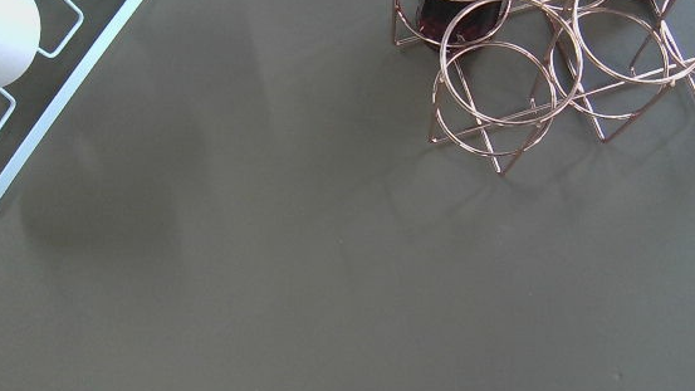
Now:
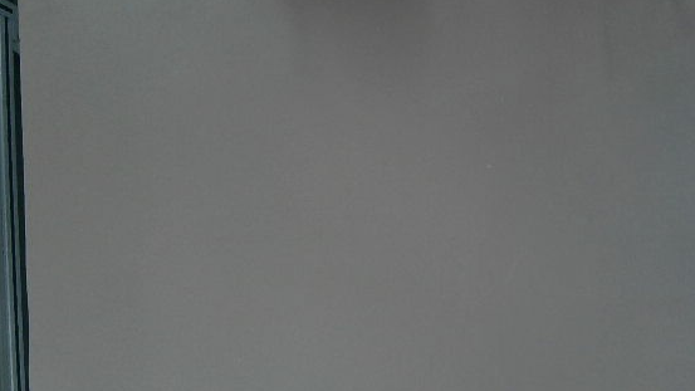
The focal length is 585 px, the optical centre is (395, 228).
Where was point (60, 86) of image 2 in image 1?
out of view
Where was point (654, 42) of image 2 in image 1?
[374, 262]
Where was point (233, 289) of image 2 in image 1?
out of view
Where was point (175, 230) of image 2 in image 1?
out of view
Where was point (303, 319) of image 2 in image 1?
out of view
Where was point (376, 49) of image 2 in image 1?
[131, 311]
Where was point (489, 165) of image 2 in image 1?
out of view
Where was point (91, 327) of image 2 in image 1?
out of view
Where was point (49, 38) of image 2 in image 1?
out of view
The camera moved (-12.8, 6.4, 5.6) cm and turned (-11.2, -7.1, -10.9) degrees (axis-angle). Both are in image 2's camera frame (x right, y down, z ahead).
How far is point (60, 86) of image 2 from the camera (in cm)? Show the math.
Same point in image 1: out of view, so can't triangulate
Depth by eye: about 42.0 cm
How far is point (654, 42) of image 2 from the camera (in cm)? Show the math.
Same point in image 1: (374, 262)
Lens distortion: small
With the camera's turn undone = (374, 262) rotated by (11.2, 7.1, 10.9) degrees = (451, 150)
Shift in x = 451 - 654 = -203 px
Pixels from centre = 451 - 395 = 56 px
Depth = (focal length * move right - pixels from centre * move ahead) / shift = (585 * (-12.8) - 56 * 5.6) / (-203) = (-7488 - 313.6) / (-203) = -7801.6 / (-203) = 38.4 cm
